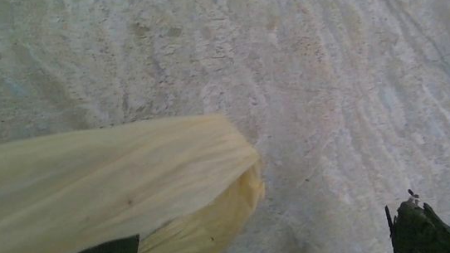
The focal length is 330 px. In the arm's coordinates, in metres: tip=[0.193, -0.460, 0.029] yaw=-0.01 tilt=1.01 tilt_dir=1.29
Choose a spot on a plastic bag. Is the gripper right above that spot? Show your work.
Plastic bag: pixel (138, 183)
Where the gripper would land: (245, 229)
Offset right in the picture ~ -0.037 m
Offset up in the picture ~ 0.011 m
Picture right, in the arm's axes = (cos(yaw), sin(yaw)) = (cos(-0.01), sin(-0.01)) = (1.000, -0.010)
Picture up, in the arm's axes = (-sin(yaw), cos(yaw)) = (0.010, 1.000)
Move = offset right * picture right + offset up * picture up = -0.037 * (1.000, -0.010) + 0.011 * (0.010, 1.000) = (-0.037, 0.011) m
Goal = tip + move = (0.193, -0.460) + (-0.037, 0.011) = (0.156, -0.449) m
Distance to move = sqrt((-0.037)**2 + 0.011**2) = 0.039 m
Lined up (within 0.02 m)? 0.039 >= 0.02, so no
